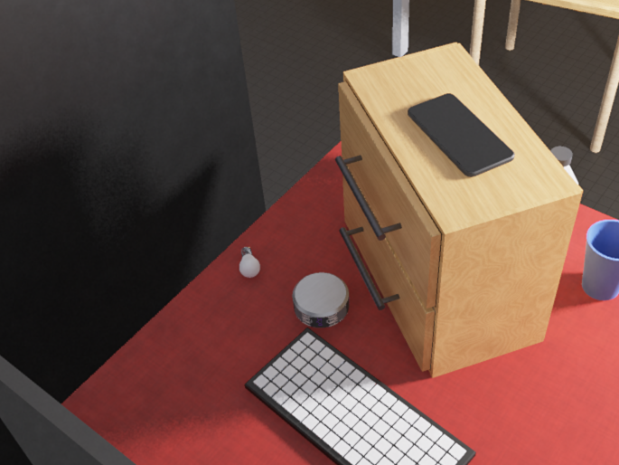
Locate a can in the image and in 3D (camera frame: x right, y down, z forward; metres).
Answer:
[321, 299], at (0.017, 0.100, 1.188)

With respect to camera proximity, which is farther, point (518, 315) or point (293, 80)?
point (293, 80)

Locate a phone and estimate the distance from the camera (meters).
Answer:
[461,135], 1.004 meters

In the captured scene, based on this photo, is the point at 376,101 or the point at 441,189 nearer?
the point at 441,189

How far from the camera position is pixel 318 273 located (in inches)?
48.14

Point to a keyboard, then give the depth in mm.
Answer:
(359, 421), 1073 mm

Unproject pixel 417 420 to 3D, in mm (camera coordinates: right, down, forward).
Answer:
(144, 250, 1069)

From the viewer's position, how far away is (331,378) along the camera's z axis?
111.7 centimetres

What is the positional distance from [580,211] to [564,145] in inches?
41.54

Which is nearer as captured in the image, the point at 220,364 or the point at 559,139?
the point at 220,364

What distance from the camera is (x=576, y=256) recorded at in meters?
1.258

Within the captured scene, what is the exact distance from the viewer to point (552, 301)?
108.7cm

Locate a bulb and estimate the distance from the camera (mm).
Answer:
(248,263), 1250 mm

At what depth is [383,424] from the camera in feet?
3.492

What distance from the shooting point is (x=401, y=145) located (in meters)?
1.011

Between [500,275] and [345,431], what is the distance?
29.0 cm

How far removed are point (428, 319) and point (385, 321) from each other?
0.548ft

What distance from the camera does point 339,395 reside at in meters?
1.098

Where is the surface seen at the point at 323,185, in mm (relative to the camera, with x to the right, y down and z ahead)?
(25, -83, 1403)

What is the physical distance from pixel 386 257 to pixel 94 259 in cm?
68.9

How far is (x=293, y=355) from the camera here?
3.761ft
